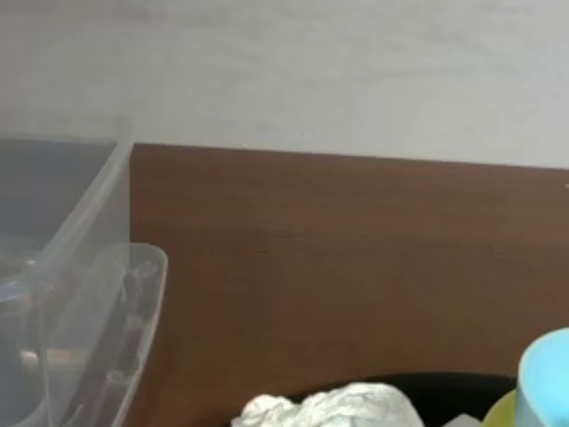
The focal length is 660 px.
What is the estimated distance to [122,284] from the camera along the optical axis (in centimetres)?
41.3

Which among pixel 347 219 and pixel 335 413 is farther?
pixel 347 219

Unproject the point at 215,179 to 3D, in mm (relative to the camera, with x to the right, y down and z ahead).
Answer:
(-58, -29, 566)

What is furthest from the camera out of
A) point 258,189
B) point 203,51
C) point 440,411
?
point 203,51

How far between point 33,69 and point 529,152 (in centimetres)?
46.8

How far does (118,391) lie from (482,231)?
0.302 meters

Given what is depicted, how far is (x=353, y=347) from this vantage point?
0.379 m

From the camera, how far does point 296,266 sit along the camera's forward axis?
0.451 m

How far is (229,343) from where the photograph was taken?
37.9 centimetres

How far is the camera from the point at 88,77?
0.611 meters

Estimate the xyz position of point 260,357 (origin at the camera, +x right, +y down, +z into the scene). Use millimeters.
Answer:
(-13, 81, 369)

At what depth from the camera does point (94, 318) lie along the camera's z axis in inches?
14.31

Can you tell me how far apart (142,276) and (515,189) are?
1.098 feet

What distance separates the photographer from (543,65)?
0.587 metres

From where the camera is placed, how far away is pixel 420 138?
62.2cm

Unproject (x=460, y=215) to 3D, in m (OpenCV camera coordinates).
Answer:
(0.142, 0.002, 0.527)

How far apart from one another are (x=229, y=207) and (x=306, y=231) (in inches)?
2.69

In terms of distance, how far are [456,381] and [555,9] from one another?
1.262 feet

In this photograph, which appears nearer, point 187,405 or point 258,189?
point 187,405

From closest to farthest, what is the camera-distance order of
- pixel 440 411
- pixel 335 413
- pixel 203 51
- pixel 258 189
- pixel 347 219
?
pixel 335 413
pixel 440 411
pixel 347 219
pixel 258 189
pixel 203 51

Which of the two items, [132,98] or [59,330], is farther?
[132,98]

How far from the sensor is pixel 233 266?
0.448 m

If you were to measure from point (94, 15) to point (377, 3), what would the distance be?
9.72 inches
